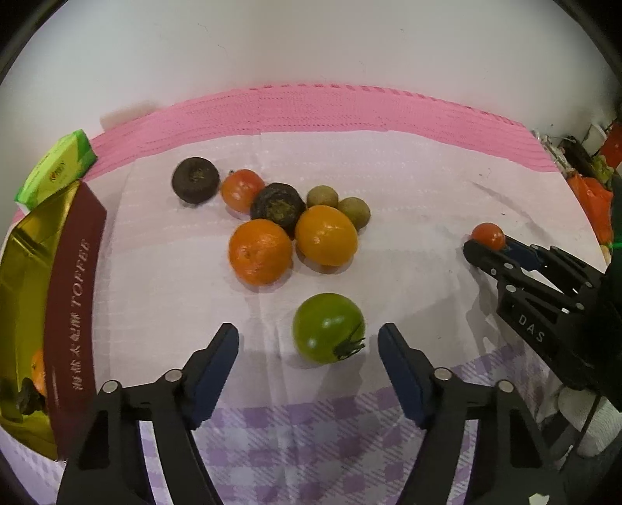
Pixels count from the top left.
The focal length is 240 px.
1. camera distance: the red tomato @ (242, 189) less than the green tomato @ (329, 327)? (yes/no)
no
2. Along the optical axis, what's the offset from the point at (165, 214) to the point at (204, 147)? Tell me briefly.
The point at (204, 147) is 1.7 in farther back.
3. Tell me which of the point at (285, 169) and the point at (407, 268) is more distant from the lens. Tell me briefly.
It's the point at (285, 169).
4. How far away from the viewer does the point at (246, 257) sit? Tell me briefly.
5.0 in from the camera.
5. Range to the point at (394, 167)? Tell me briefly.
I'd estimate 8.2 in.
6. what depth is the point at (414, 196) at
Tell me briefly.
It's 7.6 in away.
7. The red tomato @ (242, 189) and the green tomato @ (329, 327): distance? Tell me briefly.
About 4.3 in apart.
